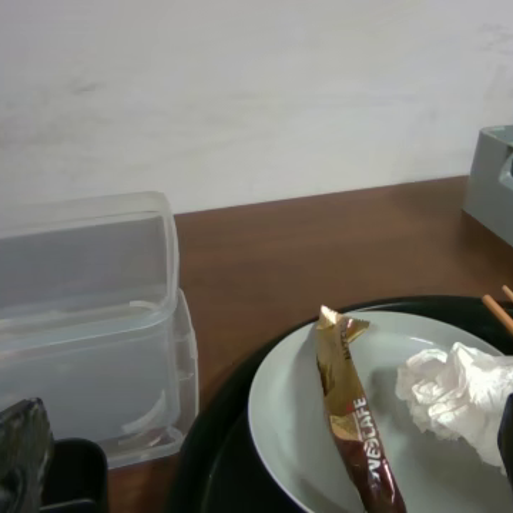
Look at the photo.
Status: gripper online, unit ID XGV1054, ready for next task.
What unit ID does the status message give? The unit ID is XGV1054.
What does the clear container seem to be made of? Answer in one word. Plastic
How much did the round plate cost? Can't tell from the photo.
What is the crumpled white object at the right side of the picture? A crumpled tissue or napkin
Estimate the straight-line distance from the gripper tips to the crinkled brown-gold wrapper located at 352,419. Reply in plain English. I estimate 0.191 m.
